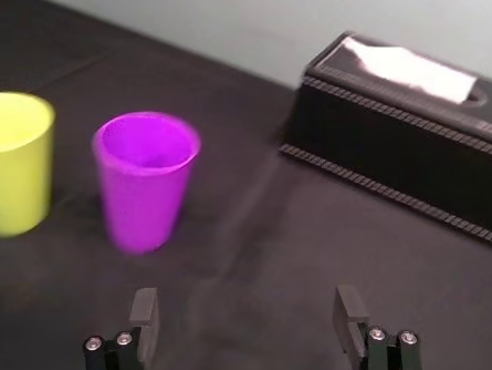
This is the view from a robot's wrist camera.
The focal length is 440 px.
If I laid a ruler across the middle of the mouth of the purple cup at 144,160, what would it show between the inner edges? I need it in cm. Approx. 5.9 centimeters
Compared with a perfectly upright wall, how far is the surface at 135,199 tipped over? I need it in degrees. Approx. 7°
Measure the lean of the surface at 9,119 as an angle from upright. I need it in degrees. Approx. 12°
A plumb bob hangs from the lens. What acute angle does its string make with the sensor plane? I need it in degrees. Approx. 39°
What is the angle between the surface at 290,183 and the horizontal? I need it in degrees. Approx. 0°
